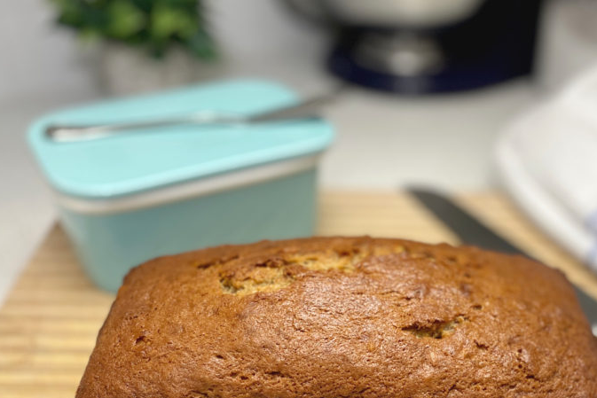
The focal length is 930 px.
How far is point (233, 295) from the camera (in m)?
0.418
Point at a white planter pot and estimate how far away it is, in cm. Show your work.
Pixel: (143, 70)
Endpoints: (98, 70), (199, 70)
Apparent size = 199 − 98 = 101 px
True size ≈ 7.5 cm
Depth = focal length × true size ÷ apparent size = 930 × 7.5 ÷ 101 = 69.1 cm
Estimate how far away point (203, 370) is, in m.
0.401
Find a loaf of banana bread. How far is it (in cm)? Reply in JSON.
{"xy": [344, 369], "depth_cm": 40.2}
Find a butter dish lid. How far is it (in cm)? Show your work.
Pixel: (174, 143)
Endpoints: (38, 159), (324, 120)
Apparent size = √((324 − 38)² + (159 − 120)²) = 289 px
True size ≈ 16.1 cm
Depth = focal length × true size ÷ apparent size = 930 × 16.1 ÷ 289 = 51.8 cm
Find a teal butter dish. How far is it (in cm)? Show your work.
Pixel: (182, 175)
Endpoints: (57, 194), (329, 143)
Apparent size = √((329 − 57)² + (194 − 143)²) = 277 px
True size ≈ 15.4 cm
Depth = focal length × true size ÷ apparent size = 930 × 15.4 ÷ 277 = 51.7 cm
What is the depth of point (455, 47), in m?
0.835
